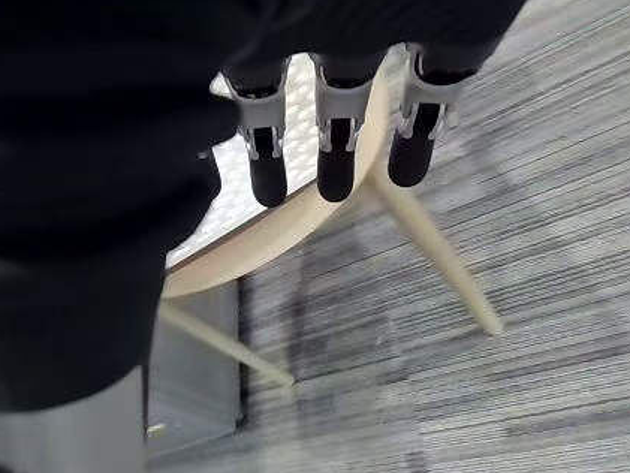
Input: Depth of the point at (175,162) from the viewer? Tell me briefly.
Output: 63 mm.
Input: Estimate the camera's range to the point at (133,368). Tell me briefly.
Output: It's about 74 mm away.
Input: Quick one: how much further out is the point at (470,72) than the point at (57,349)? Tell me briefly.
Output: Approximately 42 mm.
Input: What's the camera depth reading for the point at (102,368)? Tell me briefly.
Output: It's 67 mm away.
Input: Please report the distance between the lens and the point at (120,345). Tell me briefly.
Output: Close to 67 mm.
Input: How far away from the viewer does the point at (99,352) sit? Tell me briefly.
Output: Maybe 65 mm.
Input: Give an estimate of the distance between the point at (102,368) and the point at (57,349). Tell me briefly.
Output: 9 mm
